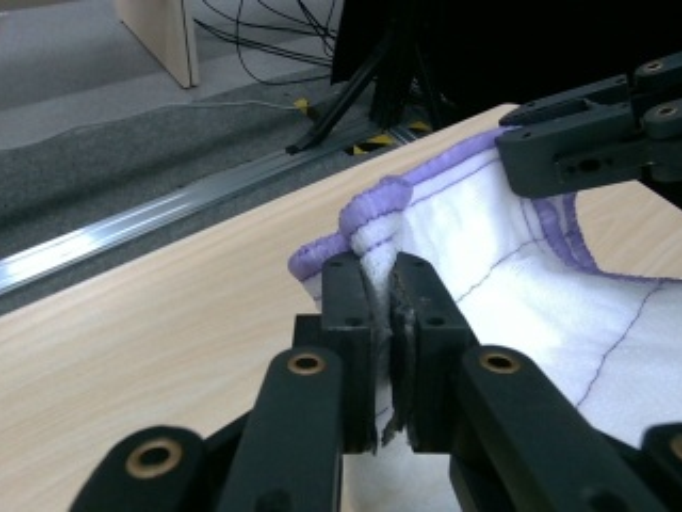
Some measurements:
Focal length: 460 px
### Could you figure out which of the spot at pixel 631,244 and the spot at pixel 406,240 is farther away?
spot at pixel 631,244

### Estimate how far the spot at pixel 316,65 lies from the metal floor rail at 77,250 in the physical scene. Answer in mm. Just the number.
1081

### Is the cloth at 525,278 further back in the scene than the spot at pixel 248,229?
No

